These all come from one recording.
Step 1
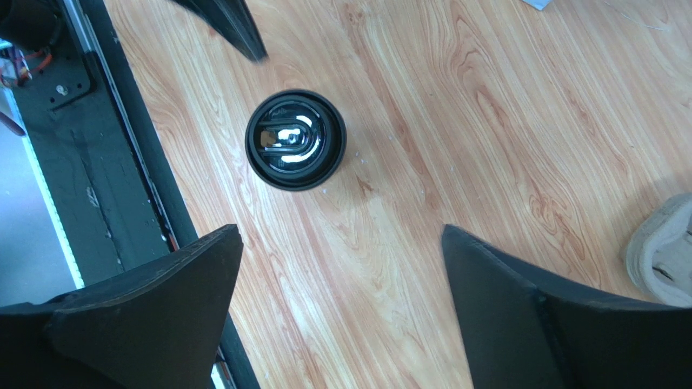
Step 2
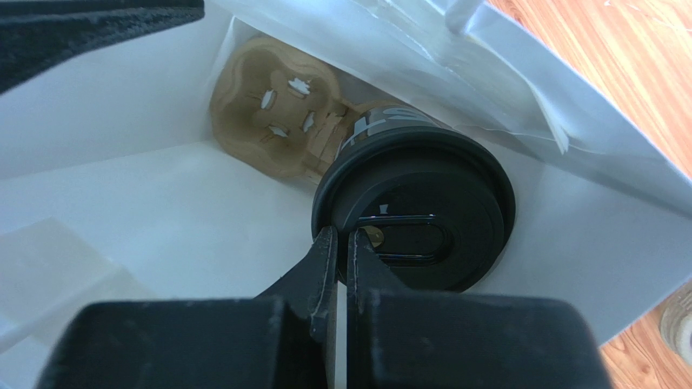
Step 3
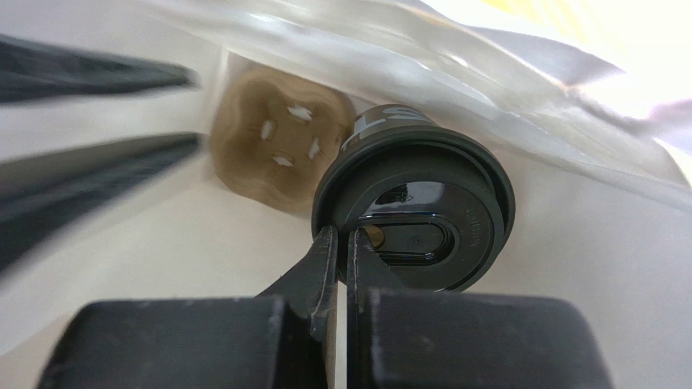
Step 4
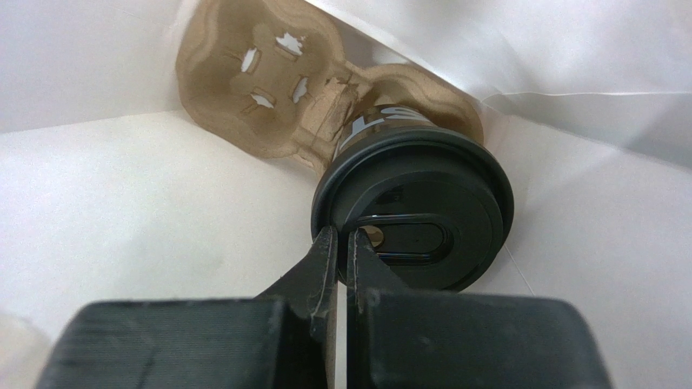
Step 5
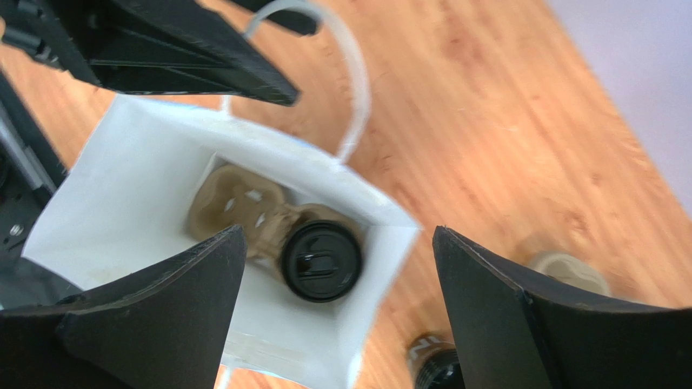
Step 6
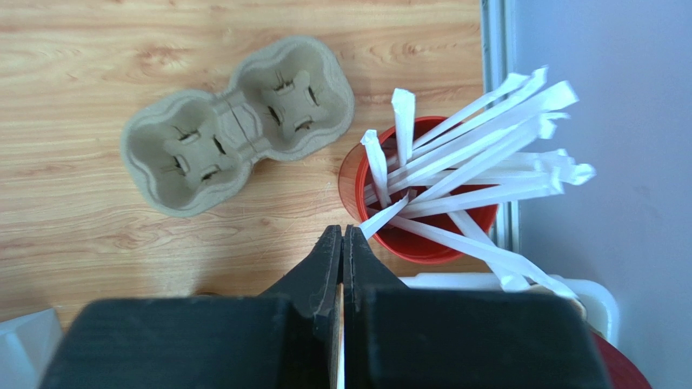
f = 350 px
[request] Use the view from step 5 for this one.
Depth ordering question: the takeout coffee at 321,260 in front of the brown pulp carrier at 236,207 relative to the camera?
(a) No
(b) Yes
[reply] b
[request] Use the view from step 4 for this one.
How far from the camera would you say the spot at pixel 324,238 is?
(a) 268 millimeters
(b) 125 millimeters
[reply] b
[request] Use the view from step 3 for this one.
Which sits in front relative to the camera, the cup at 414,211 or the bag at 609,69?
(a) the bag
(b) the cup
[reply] b
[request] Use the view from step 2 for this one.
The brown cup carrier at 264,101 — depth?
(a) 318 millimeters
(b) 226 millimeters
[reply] a
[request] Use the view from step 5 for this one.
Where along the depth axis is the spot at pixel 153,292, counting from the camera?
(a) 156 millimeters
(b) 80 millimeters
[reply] b
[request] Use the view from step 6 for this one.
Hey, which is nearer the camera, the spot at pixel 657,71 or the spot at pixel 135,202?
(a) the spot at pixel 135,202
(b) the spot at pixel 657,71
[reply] b
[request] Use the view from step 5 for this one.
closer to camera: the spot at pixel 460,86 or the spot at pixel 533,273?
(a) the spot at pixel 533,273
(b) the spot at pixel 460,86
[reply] a
